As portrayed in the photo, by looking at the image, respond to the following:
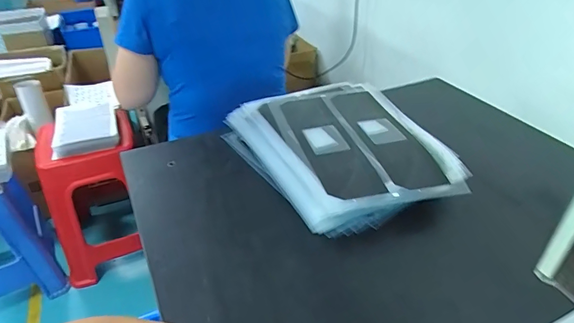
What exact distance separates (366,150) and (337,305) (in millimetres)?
228

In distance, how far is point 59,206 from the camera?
1206 mm

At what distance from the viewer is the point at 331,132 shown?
0.582 m

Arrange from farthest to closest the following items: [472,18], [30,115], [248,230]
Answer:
1. [30,115]
2. [472,18]
3. [248,230]

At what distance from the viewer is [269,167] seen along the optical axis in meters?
0.582

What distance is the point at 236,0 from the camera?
81.7 cm

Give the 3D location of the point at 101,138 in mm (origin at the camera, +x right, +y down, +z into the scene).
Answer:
(-524, -63, 1100)

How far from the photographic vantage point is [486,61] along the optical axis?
4.695ft

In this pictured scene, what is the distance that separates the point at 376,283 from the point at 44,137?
3.452 feet

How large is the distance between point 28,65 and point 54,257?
893mm

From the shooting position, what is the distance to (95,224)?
1.499 meters

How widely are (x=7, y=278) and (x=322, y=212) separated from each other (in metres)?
1.180

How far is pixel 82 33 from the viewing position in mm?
2394

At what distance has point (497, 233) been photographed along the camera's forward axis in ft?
1.571

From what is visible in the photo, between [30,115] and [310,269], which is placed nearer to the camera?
[310,269]

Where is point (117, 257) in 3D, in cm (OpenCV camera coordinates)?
(-57.8, 32.8, 133.3)

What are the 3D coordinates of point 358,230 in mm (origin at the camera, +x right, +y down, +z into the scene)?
(90, 88, 495)

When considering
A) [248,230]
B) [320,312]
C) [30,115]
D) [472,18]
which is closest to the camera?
[320,312]

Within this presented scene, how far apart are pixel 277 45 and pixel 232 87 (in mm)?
146

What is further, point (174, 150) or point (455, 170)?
point (174, 150)

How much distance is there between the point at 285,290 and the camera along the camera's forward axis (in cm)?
42.4

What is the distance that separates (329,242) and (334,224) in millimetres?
24
